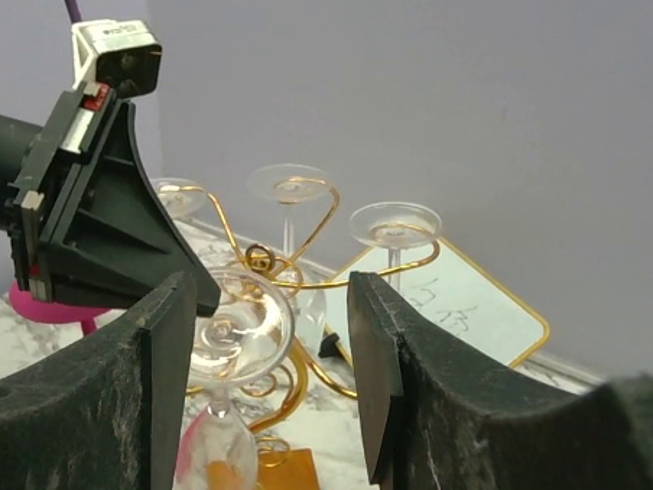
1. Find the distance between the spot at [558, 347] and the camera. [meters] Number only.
0.828
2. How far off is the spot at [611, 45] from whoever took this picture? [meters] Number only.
0.638
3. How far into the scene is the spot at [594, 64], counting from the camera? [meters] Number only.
0.655
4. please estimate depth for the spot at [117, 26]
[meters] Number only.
0.310
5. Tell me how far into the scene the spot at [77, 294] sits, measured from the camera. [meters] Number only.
0.272
